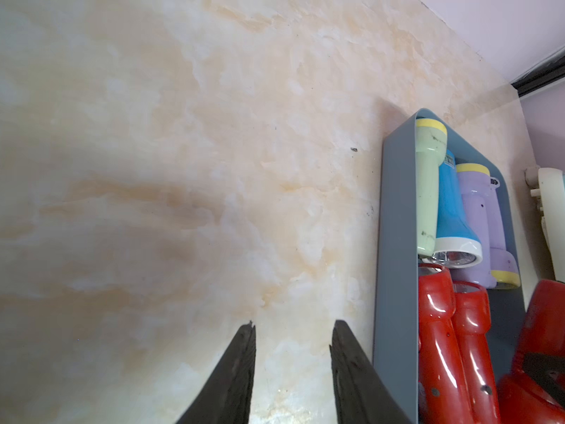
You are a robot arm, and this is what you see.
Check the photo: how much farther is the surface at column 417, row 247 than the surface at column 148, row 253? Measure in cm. 4.5
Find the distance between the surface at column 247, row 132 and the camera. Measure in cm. 16.8
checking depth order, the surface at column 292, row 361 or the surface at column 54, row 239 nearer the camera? surface at column 54, row 239
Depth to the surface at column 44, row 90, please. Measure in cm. 11.8
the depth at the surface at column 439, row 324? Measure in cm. 17.3
